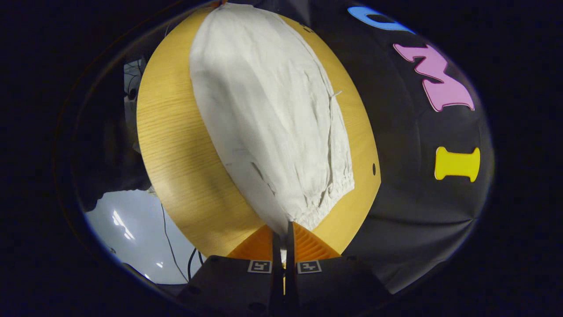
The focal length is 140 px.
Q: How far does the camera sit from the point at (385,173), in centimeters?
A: It's 61 cm away.
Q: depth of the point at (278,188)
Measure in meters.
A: 0.16 m, roughly.
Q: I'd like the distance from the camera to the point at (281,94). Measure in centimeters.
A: About 18 cm.
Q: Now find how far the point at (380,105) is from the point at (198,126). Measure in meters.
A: Looks like 0.72 m.
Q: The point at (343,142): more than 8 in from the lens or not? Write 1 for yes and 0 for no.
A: 1
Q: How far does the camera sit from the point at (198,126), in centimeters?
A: Around 11 cm.
